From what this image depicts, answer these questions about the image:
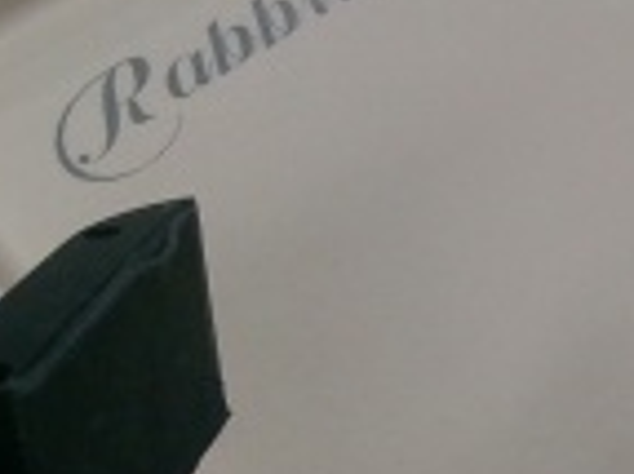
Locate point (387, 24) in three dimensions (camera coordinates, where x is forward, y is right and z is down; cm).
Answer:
(24.3, 1.9, -5.3)

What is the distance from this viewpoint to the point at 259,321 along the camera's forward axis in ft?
0.66

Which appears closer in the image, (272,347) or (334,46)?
(272,347)

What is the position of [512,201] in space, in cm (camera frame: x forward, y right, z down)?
(20.8, 4.3, -0.8)

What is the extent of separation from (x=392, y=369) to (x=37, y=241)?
84mm

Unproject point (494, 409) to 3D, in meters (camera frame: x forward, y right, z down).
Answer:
(0.181, 0.034, 0.033)

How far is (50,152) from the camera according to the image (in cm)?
23.6

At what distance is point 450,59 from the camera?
0.23 m

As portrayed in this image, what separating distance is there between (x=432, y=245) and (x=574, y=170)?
3.7 centimetres

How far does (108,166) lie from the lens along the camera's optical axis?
0.757 ft

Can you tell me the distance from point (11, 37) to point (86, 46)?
0.02 metres

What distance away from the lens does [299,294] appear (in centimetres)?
20.3

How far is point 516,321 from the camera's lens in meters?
0.19

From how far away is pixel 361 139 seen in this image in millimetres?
224

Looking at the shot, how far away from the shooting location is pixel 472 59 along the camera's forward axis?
0.763 feet

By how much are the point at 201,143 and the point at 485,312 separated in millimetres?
79

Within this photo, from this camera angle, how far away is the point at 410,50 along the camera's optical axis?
23.7cm

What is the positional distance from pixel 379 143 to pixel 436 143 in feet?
0.04

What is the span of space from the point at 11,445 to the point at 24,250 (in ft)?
0.49
